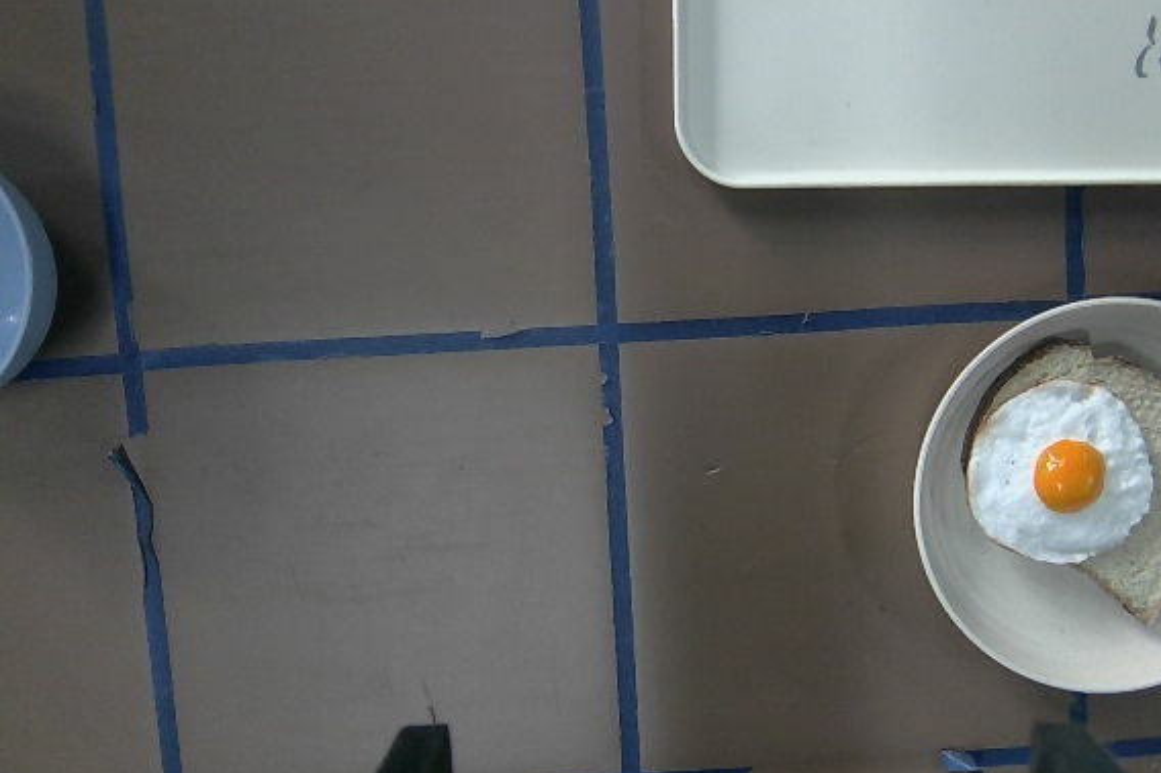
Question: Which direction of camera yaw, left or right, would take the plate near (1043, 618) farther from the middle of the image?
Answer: left

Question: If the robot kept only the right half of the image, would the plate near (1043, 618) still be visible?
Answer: yes

